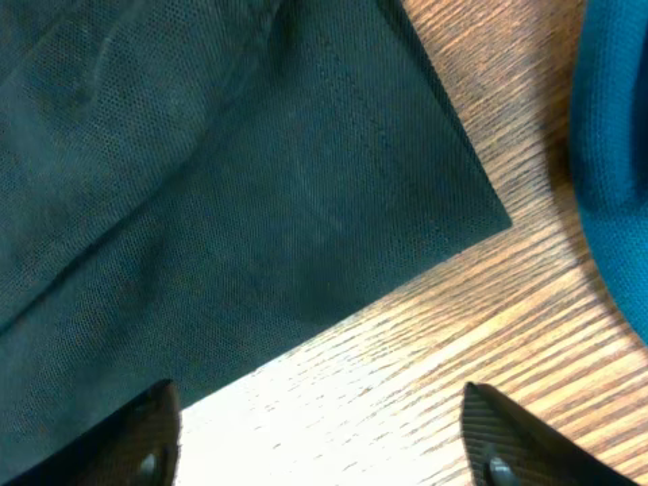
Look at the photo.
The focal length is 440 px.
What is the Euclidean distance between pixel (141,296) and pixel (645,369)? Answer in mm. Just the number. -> 157
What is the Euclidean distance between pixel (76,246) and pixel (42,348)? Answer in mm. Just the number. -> 43
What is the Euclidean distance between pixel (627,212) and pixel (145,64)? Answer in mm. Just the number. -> 130
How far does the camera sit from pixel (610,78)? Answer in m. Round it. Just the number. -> 0.10
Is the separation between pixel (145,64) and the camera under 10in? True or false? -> true
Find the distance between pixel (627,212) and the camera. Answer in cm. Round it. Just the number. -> 10
